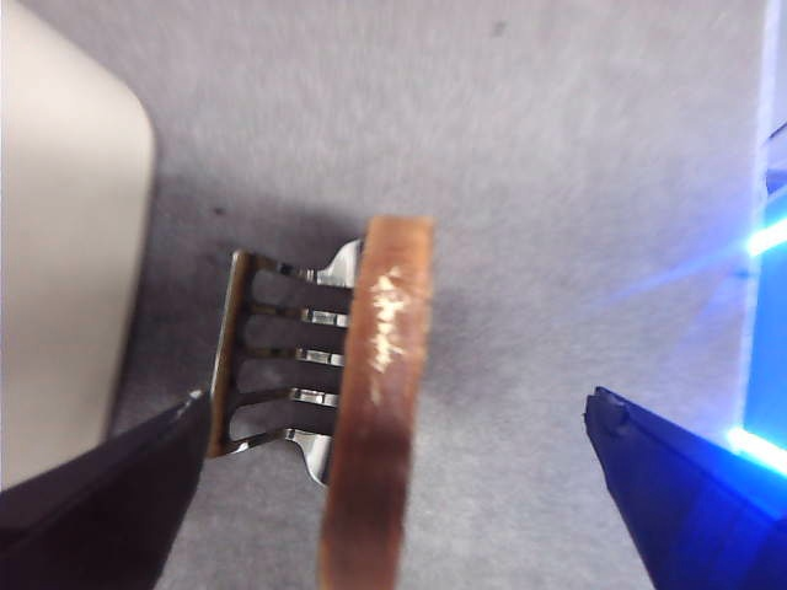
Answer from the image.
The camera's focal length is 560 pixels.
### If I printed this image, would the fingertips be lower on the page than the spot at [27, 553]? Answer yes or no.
no

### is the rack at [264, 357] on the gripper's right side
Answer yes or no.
no

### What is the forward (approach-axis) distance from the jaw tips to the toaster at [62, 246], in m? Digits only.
0.090

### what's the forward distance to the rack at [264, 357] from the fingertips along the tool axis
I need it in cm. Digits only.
13.3

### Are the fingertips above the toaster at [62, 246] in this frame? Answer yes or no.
no

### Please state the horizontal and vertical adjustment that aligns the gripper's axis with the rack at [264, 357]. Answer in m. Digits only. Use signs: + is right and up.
-0.068, -0.054

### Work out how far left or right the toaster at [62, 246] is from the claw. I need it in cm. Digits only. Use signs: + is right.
-12.9

